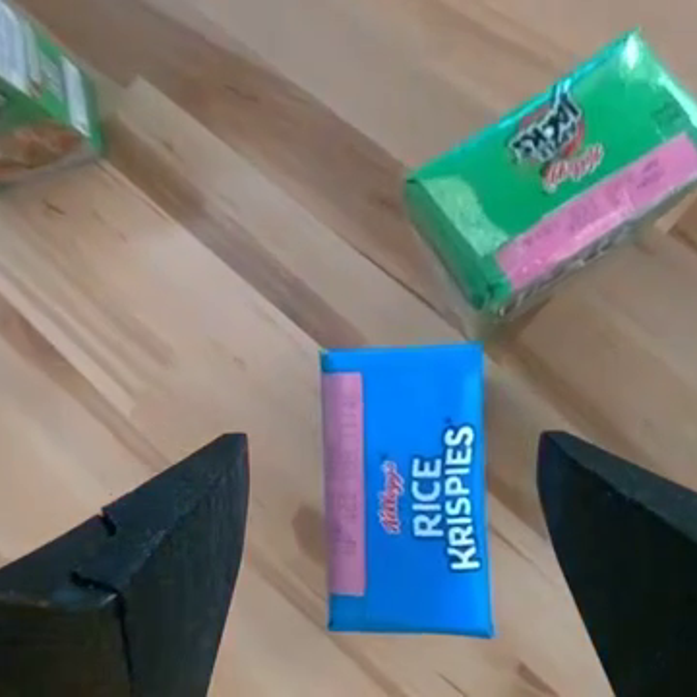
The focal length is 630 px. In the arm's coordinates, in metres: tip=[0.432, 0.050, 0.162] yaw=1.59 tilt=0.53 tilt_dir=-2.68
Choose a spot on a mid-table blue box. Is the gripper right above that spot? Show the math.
Mid-table blue box: pixel (407, 484)
Spot straight below the gripper: (427, 447)
Error right in the image ≈ -0.005 m
Error up in the image ≈ -0.009 m
Image right, in the arm's axes = (cos(yaw), sin(yaw)) = (cos(1.59), sin(1.59)) = (-0.019, 1.000)
Image up, in the arm's axes = (-sin(yaw), cos(yaw)) = (-1.000, -0.019)
Move = error right × image right + error up × image up = -0.005 × (-0.019, 1.000) + (-0.009) × (-1.000, -0.019) = (0.009, -0.005) m
Goal = tip + move = (0.432, 0.050) + (0.009, -0.005) = (0.441, 0.045) m
Distance to move = √(0.009² + (-0.005)²) = 0.010 m
Lined up (within 0.02 m)? 0.010 < 0.02, so yes
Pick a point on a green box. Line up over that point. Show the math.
Green box: pixel (562, 175)
Spot straight below the gripper: (427, 447)
Error right in the image ≈ 0.033 m
Error up in the image ≈ 0.066 m
Image right, in the arm's axes = (cos(yaw), sin(yaw)) = (cos(1.59), sin(1.59)) = (-0.019, 1.000)
Image up, in the arm's axes = (-sin(yaw), cos(yaw)) = (-1.000, -0.019)
Move = error right × image right + error up × image up = 0.033 × (-0.019, 1.000) + 0.066 × (-1.000, -0.019) = (-0.067, 0.032) m
Goal = tip + move = (0.432, 0.050) + (-0.067, 0.032) = (0.365, 0.082) m
Distance to move = √((-0.067)² + 0.032²) = 0.074 m
Already lined up (within 0.02 m)? 0.074 ≥ 0.02, so no
